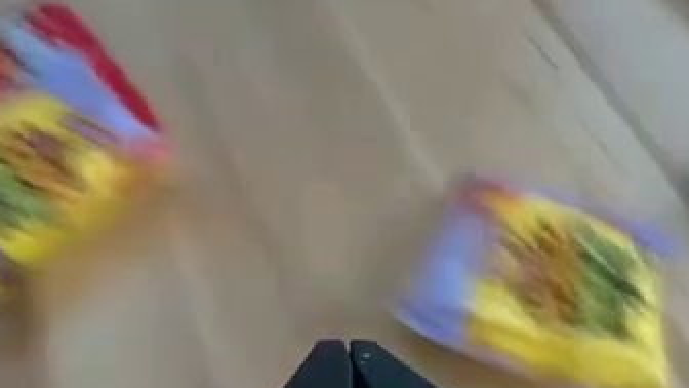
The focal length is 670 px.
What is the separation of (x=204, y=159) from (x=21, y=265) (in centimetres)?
7.4

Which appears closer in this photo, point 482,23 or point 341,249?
point 341,249

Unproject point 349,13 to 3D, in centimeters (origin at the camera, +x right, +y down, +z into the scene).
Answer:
(0.1, -7.5, 29.0)

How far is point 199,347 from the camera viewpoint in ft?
0.626

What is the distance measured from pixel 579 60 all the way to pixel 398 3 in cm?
7.9

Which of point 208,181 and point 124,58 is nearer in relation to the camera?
point 208,181

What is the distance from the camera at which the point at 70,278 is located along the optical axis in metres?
0.198

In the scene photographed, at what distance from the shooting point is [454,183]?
9.53 inches

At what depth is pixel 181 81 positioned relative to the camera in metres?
0.254

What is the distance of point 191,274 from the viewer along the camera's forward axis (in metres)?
0.205

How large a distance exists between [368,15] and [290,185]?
0.098 m

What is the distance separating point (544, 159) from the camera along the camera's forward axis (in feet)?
0.836

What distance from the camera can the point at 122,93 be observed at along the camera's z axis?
23.2cm

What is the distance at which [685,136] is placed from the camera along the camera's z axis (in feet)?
0.893

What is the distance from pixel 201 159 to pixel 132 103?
3.0 centimetres

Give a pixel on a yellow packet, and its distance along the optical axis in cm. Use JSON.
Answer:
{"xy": [564, 288], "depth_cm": 19.8}

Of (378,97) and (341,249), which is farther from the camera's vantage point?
(378,97)

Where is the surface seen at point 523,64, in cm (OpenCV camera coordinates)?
(7.3, -5.2, 28.5)
